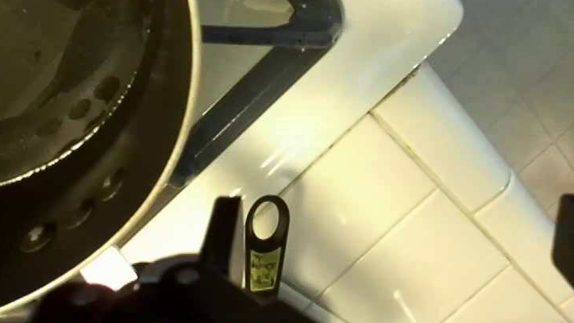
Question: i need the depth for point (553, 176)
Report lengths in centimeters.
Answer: 186.9cm

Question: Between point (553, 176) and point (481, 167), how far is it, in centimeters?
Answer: 167.0cm

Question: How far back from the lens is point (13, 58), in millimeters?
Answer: 255mm

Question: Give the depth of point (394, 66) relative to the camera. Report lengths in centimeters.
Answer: 31.1cm

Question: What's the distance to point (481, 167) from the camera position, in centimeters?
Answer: 37.0cm

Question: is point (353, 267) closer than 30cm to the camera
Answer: nope

